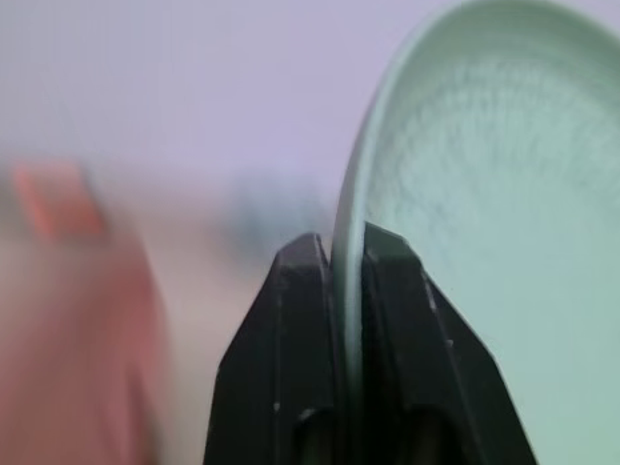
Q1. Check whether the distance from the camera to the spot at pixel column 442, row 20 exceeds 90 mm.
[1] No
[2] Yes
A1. 2

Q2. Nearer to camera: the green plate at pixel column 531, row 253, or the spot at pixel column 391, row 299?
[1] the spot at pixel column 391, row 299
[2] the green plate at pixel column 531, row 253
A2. 1

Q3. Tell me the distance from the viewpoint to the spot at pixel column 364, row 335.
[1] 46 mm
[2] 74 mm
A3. 2

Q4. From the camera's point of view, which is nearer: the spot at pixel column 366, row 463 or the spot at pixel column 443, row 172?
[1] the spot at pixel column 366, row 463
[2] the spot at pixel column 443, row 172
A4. 1

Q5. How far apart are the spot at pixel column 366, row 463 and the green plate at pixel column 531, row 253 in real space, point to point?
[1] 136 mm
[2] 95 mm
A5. 2

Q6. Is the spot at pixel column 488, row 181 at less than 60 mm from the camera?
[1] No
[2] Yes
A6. 1

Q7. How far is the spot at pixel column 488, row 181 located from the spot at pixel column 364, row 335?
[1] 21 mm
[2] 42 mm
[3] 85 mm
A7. 3

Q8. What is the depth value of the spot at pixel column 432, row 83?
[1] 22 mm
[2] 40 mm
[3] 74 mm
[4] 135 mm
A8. 4

